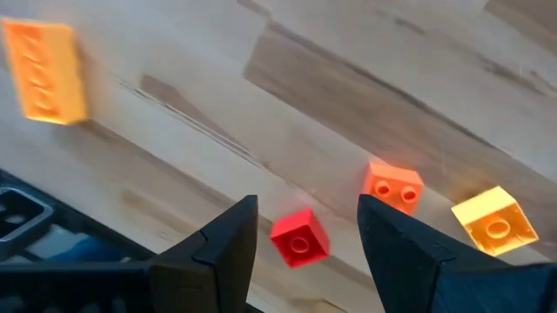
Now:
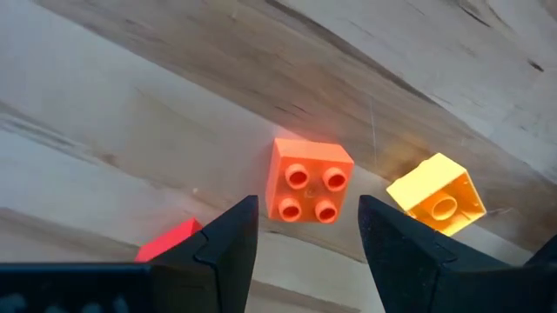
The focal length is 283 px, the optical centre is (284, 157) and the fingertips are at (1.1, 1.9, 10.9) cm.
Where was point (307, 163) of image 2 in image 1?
[390, 181]
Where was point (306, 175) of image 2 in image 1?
[388, 189]
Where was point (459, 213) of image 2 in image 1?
[513, 235]
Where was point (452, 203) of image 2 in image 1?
[505, 225]
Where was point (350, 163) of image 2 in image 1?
[420, 184]
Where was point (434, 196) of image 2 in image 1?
[488, 217]
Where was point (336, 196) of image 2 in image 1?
[408, 206]
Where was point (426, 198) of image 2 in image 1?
[481, 218]
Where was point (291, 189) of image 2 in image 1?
[378, 197]
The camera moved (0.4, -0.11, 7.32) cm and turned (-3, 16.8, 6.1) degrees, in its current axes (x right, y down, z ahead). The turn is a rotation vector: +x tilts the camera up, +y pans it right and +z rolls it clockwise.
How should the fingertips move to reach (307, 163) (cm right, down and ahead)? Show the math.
In image 1: (390, 181)
Lens distortion: small
Without the rotation = (390, 181) rotated by (3, -16.8, -6.1) degrees = (303, 159)
Shift in x = 303 - 307 = -4 px, too small to triangulate
Depth by eye ≈ 11.4 cm
Right of the camera = (x - centre x) * depth / focal length = (307 - 284) * 11.4 / 283 = 0.9 cm
Down from the camera = (y - centre y) * depth / focal length = (163 - 157) * 11.4 / 283 = 0.2 cm
From the fingertips = (right, down, depth) - fingertips = (0.9, 0.2, 11.4) - (1.1, 1.9, 10.9) = (-0.2, -1.7, 0.5) cm
Between the fingers? maybe
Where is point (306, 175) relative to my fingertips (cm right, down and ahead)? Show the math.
In image 1: (388, 189)
Lens distortion: small
Without the rotation = (388, 189) rotated by (3, -16.8, -6.1) degrees = (302, 166)
Shift in y = 166 - 175 = -9 px, too small to triangulate
Depth by eye ≈ 11.3 cm
Right of the camera = (x - centre x) * depth / focal length = (306 - 284) * 11.3 / 283 = 0.9 cm
Down from the camera = (y - centre y) * depth / focal length = (175 - 157) * 11.3 / 283 = 0.7 cm
From the fingertips = (right, down, depth) - fingertips = (0.9, 0.7, 11.3) - (1.1, 1.9, 10.9) = (-0.2, -1.2, 0.4) cm
Between the fingers? maybe
